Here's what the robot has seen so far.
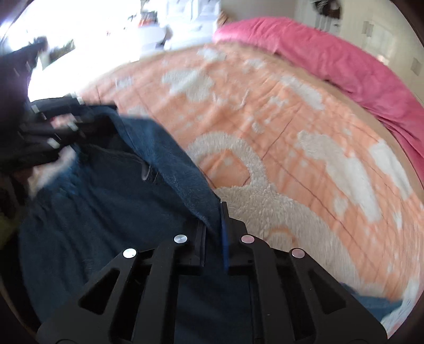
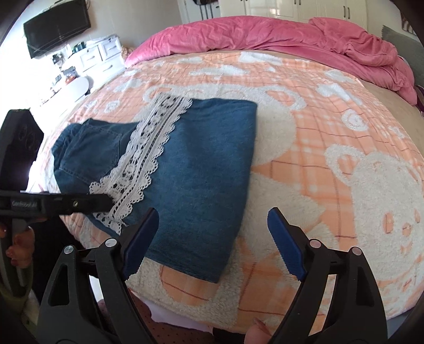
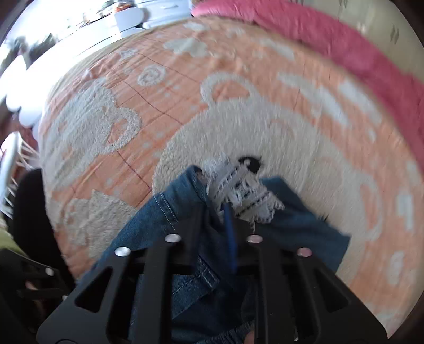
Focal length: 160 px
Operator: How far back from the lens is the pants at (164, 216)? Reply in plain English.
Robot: Looks like 11.1 cm.
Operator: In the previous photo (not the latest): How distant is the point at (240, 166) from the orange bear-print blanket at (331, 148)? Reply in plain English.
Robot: About 13.6 cm, straight-line.
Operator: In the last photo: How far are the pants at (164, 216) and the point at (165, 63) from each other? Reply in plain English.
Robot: Looks like 30.1 cm.
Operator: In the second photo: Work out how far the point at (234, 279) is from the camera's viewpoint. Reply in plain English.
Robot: It's about 11.2 cm away.
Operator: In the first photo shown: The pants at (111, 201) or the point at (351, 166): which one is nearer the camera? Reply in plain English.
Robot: The pants at (111, 201) is in front.
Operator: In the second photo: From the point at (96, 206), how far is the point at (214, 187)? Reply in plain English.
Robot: 12.6 cm
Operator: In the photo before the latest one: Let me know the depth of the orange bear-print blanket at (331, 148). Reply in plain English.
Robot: It's about 17.7 cm away.
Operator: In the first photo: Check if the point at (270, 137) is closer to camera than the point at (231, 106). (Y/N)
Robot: Y.
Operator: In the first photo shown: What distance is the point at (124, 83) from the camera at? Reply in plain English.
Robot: Roughly 30.0 cm from the viewpoint.
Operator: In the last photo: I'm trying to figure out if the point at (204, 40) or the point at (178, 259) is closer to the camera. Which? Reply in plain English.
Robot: Looks like the point at (178, 259).
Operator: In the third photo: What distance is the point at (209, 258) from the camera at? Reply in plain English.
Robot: Looks like 9.1 cm.
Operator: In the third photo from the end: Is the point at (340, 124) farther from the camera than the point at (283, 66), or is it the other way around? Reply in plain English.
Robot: The point at (283, 66) is deeper.
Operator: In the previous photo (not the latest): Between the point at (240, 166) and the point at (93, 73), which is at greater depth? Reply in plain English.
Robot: Farther: the point at (93, 73)
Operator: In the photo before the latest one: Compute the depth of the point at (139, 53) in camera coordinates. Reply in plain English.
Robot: 76.5 cm.
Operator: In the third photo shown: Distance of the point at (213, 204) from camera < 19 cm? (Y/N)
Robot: Y.
